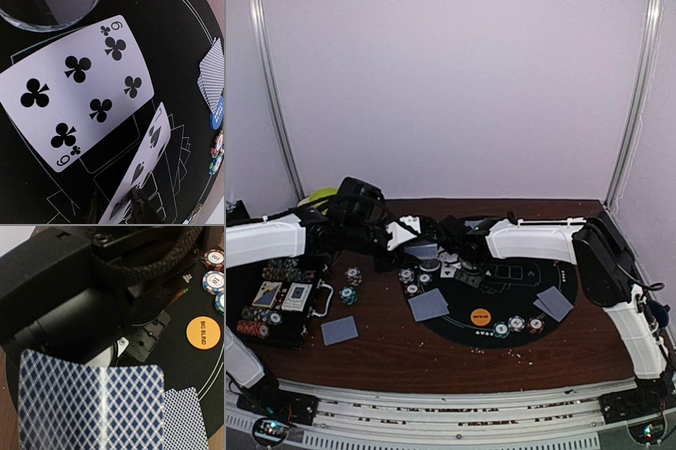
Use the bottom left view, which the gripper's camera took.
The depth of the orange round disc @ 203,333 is 256 millimetres.
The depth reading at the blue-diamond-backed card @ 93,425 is 63 millimetres.
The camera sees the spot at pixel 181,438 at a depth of 215 millimetres.
